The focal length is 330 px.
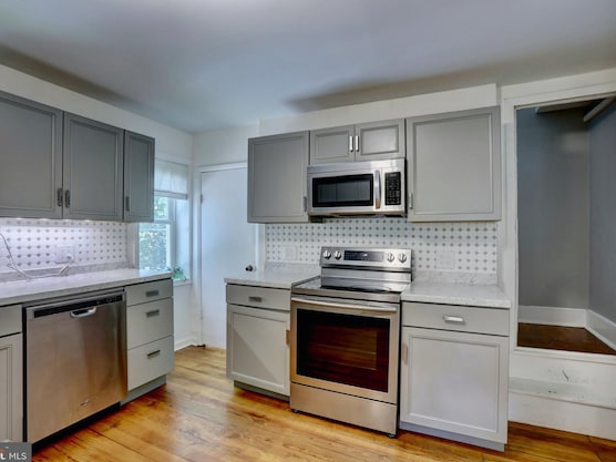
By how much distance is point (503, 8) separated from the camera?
1.64 metres

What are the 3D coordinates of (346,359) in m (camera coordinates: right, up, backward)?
(0.26, -0.87, -2.24)

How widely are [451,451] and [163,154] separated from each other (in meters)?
3.52

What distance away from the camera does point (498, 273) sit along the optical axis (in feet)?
7.99

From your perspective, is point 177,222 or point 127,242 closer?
point 127,242

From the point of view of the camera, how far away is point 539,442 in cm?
205

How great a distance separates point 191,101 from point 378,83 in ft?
5.20

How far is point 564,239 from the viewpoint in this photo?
388cm

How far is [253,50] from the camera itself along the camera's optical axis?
2.05 m

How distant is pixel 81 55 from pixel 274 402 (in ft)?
8.97

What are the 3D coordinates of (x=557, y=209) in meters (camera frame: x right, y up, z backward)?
(2.94, 0.25, -3.90)

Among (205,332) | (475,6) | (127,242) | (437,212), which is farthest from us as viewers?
(205,332)

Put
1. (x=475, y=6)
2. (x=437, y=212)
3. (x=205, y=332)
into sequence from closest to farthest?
(x=475, y=6) < (x=437, y=212) < (x=205, y=332)

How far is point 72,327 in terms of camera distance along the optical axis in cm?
209

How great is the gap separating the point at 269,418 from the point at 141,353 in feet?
3.59

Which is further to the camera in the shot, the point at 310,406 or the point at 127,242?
the point at 127,242

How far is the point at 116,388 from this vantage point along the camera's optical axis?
2.35m

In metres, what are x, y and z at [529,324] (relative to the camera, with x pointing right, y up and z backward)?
(2.65, -1.12, -3.98)

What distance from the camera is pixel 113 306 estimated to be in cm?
232

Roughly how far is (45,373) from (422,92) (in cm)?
319

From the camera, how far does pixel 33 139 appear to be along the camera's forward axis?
2141 millimetres

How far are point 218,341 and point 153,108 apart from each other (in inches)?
97.8
